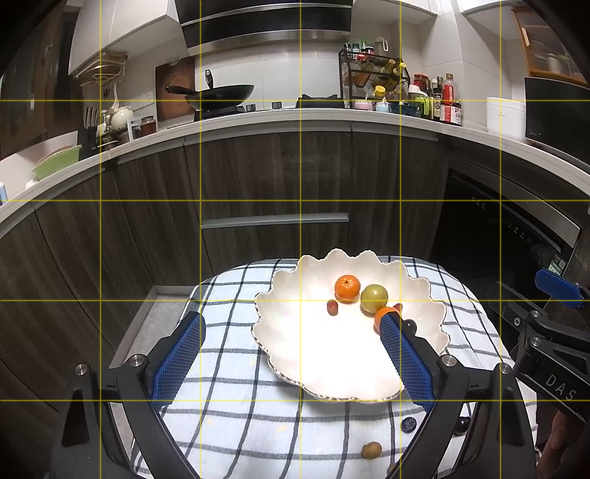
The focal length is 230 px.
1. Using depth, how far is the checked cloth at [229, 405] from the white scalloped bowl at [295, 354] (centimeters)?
Roughly 12.2 centimetres.
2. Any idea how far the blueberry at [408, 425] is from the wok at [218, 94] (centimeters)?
Roughly 111.3 centimetres.
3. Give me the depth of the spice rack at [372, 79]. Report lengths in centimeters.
Roughly 87.1 centimetres.
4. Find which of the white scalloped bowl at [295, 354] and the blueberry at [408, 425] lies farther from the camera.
The white scalloped bowl.
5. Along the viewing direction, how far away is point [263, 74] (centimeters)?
Roughly 96.5 centimetres.
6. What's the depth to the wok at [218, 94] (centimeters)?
Roughly 73.5 centimetres.
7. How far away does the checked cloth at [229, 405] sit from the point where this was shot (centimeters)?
Roughly 24.1 centimetres.
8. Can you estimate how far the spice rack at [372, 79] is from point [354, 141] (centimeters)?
Roughly 58.1 centimetres.
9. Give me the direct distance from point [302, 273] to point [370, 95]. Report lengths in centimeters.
Roughly 101.4 centimetres.
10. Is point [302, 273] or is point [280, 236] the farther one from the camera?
Point [280, 236].
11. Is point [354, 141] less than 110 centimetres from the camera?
Yes.
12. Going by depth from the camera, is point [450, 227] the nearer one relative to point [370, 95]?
Yes.
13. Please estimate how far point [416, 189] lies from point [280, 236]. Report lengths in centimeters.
Roughly 58.2 centimetres.
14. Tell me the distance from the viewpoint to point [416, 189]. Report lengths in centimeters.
Roughly 77.6 centimetres.
